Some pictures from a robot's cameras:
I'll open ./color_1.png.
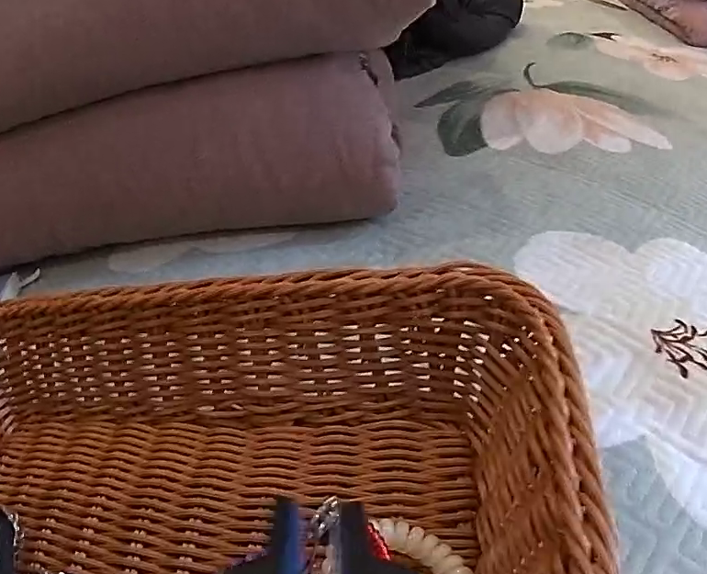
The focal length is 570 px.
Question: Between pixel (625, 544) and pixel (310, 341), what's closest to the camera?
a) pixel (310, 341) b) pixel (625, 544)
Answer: b) pixel (625, 544)

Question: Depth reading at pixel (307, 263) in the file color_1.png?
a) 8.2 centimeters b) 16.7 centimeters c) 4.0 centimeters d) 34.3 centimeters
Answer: d) 34.3 centimeters

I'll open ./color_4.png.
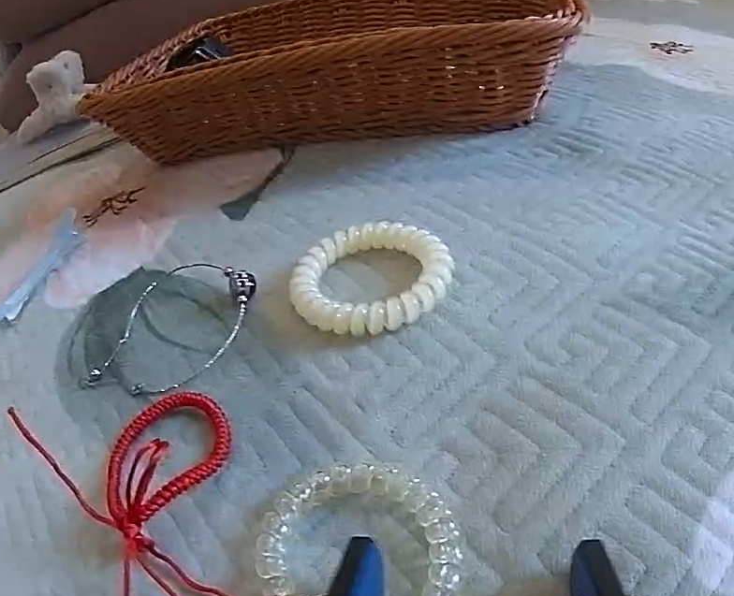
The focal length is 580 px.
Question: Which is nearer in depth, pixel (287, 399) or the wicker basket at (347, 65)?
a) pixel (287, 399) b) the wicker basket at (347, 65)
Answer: a) pixel (287, 399)

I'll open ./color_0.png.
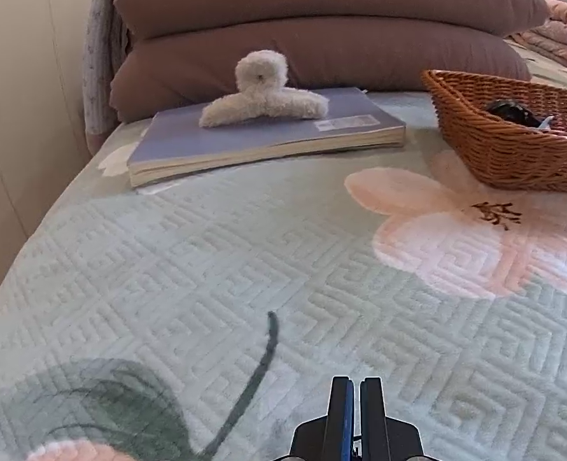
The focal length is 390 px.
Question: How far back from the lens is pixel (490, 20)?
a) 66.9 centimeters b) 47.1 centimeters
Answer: b) 47.1 centimeters

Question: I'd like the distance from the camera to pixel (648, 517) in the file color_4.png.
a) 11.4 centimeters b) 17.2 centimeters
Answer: a) 11.4 centimeters

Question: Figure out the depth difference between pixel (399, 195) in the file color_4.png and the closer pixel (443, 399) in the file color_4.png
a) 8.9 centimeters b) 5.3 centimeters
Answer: a) 8.9 centimeters

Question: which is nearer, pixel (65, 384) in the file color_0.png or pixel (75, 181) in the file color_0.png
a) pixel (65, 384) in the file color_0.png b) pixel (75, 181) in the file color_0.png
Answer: a) pixel (65, 384) in the file color_0.png

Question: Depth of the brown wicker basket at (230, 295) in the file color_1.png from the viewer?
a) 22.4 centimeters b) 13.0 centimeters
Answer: a) 22.4 centimeters

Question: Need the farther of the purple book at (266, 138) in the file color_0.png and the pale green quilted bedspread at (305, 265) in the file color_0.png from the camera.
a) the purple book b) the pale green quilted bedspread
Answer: a) the purple book

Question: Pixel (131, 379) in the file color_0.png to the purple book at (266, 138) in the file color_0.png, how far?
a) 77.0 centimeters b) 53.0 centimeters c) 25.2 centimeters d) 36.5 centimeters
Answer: c) 25.2 centimeters

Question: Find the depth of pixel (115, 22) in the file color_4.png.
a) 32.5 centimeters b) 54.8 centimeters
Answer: b) 54.8 centimeters

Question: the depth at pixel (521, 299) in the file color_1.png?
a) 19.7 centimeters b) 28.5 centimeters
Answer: a) 19.7 centimeters

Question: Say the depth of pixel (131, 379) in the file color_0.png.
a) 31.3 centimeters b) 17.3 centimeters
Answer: b) 17.3 centimeters

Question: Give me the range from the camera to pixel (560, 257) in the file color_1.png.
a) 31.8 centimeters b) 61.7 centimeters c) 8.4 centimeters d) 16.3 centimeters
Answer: a) 31.8 centimeters

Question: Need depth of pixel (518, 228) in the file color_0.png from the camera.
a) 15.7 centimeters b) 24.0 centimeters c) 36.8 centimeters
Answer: b) 24.0 centimeters

